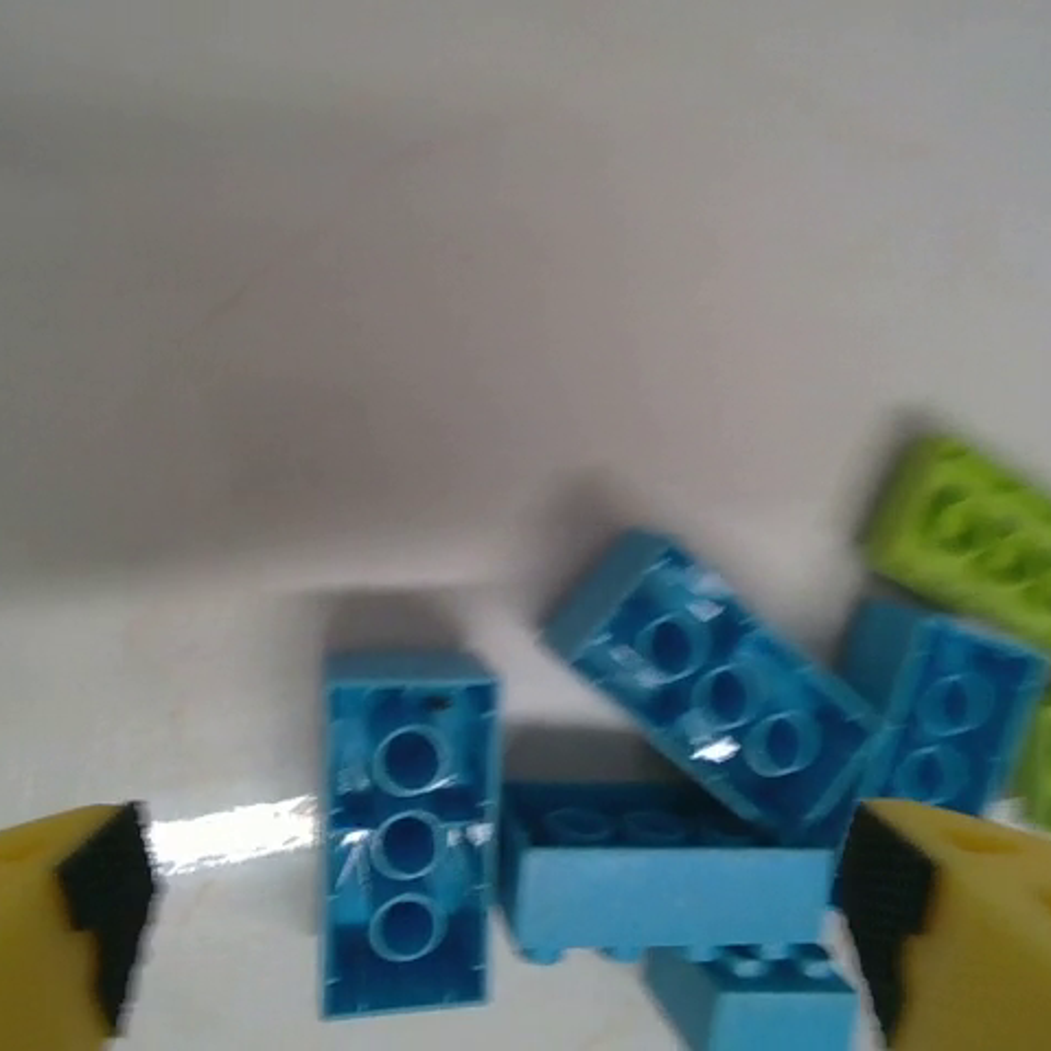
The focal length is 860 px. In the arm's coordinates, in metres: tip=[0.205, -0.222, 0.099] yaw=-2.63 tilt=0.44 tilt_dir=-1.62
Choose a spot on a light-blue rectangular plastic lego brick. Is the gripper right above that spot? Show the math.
Light-blue rectangular plastic lego brick: at (410, 732)
Where the gripper would land: (403, 692)
Gap right in the image ≈ 0.001 m
Gap up in the image ≈ -0.008 m
Image right, in the arm's axes = (cos(yaw), sin(yaw)) = (cos(-2.63), sin(-2.63)) = (-0.872, -0.490)
Image up, in the arm's axes = (-sin(yaw), cos(yaw)) = (0.490, -0.872)
Move = gap right * image right + gap up * image up = 0.001 * (-0.872, -0.490) + (-0.008) * (0.490, -0.872) = (-0.005, 0.006) m
Goal = tip + move = (0.205, -0.222) + (-0.005, 0.006) = (0.200, -0.216) m
Length of the move = sqrt((-0.005)^2 + 0.006^2) = 0.008 m
Lined up (within 0.02 m)? 0.008 < 0.02, so yes
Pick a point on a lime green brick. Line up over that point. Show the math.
Lime green brick: at (964, 530)
Where the gripper would land: (403, 692)
Gap right in the image ≈ 0.126 m
Gap up in the image ≈ 0.024 m
Image right, in the arm's axes = (cos(yaw), sin(yaw)) = (cos(-2.63), sin(-2.63)) = (-0.872, -0.490)
Image up, in the arm's axes = (-sin(yaw), cos(yaw)) = (0.490, -0.872)
Move = gap right * image right + gap up * image up = 0.126 * (-0.872, -0.490) + 0.024 * (0.490, -0.872) = (-0.098, -0.083) m
Goal = tip + move = (0.205, -0.222) + (-0.098, -0.083) = (0.107, -0.305) m
Length of the move = sqrt((-0.098)^2 + (-0.083)^2) = 0.128 m
Lined up already (within 0.02 m)? 0.128 >= 0.02, so no
